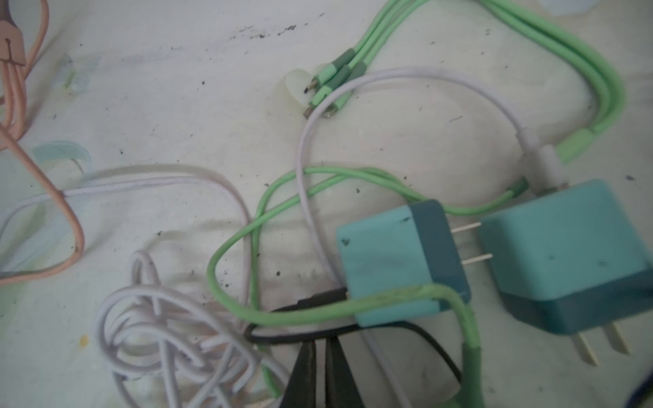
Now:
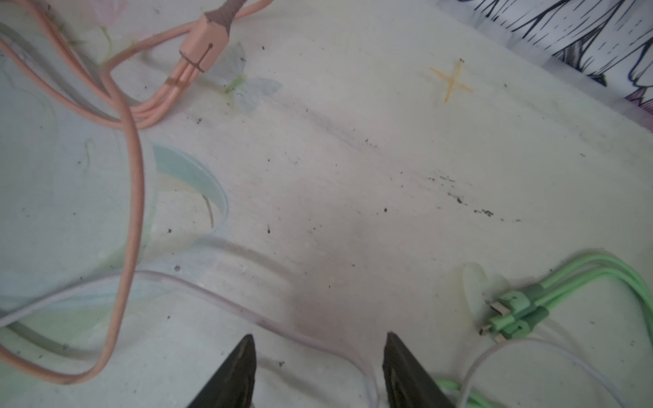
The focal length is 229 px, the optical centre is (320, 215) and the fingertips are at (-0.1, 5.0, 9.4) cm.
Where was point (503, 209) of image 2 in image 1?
[304, 16]
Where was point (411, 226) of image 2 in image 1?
[228, 80]
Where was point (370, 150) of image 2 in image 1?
[177, 52]
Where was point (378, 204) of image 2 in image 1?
[196, 82]
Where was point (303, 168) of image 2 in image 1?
[132, 97]
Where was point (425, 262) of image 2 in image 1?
[250, 97]
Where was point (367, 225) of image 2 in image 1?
[192, 102]
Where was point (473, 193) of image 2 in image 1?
[272, 23]
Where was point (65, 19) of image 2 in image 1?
out of view
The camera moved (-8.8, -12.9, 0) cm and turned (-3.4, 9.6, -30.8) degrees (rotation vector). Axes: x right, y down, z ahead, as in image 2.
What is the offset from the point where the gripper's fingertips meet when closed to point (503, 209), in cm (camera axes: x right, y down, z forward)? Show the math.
Same point in image 1: (304, 16)
Lens distortion: small
Without the rotation = (304, 16) rotated by (3.4, -9.6, 30.8) degrees = (378, 5)
Disparity in y = 5 − 209 = -204 px
Pixels from centre = 5 − 215 = -210 px
Depth = (focal length × move down − pixels from centre × move ahead) / disparity = (229 × (-12.9) − (-210) × 0) / (-204) = (-2954.1 − 0) / (-204) = -2954.1 / (-204) = 14.5 cm
Right of the camera = (x − centre x) × depth / focal length = (503 − 320) × 14.5 / 229 = 11.6 cm
Down from the camera = (y − centre y) × depth / focal length = (209 − 215) × 14.5 / 229 = -0.4 cm
From the fingertips = (right, down, depth) − fingertips = (11.6, -0.4, 14.5) − (-0.1, 5.0, 9.4) = (11.7, -5.4, 5.1) cm
Would the fingertips close on that exact spot? no
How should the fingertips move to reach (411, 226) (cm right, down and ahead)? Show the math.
Same point in image 1: (228, 80)
Lens distortion: small
Without the rotation = (228, 80) rotated by (3.4, -9.6, 30.8) degrees = (275, 11)
Disparity in y = 11 − 226 = -215 px
Pixels from centre = 11 − 215 = -204 px
Depth = (focal length × move down − pixels from centre × move ahead) / disparity = (229 × (-12.9) − (-204) × 0) / (-215) = (-2954.1 − 0) / (-215) = -2954.1 / (-215) = 13.7 cm
Right of the camera = (x − centre x) × depth / focal length = (411 − 320) × 13.7 / 229 = 5.4 cm
Down from the camera = (y − centre y) × depth / focal length = (226 − 215) × 13.7 / 229 = 0.7 cm
From the fingertips = (right, down, depth) − fingertips = (5.4, 0.7, 13.7) − (-0.1, 5.0, 9.4) = (5.5, -4.3, 4.3) cm
Would the fingertips close on that exact spot? no
